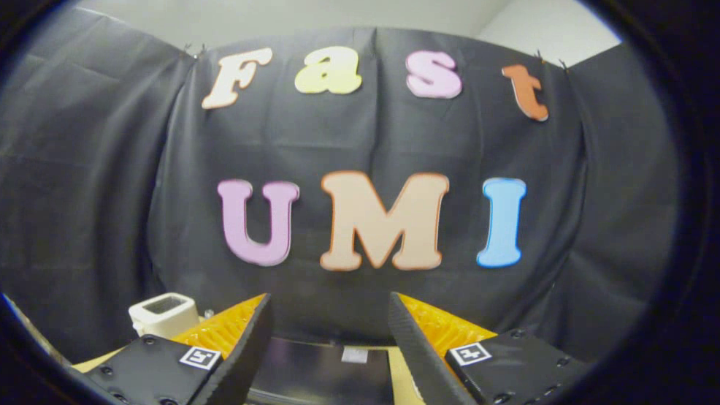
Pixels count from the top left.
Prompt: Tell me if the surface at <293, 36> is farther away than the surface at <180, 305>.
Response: yes

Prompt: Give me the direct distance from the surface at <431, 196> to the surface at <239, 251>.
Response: 63.4 cm

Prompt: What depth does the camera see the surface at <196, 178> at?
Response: 73.2 cm

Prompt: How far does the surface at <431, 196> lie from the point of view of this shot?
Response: 67.4 cm

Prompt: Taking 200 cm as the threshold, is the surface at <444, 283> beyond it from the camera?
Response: no

